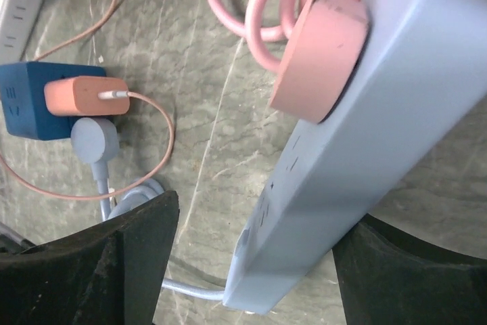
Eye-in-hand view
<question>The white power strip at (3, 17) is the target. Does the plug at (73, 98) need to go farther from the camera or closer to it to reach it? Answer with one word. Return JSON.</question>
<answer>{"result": "farther"}</answer>
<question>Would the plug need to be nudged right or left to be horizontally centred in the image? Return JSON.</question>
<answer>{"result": "right"}</answer>
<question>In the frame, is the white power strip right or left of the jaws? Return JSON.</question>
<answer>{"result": "left"}</answer>
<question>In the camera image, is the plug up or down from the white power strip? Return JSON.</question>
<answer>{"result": "down"}</answer>
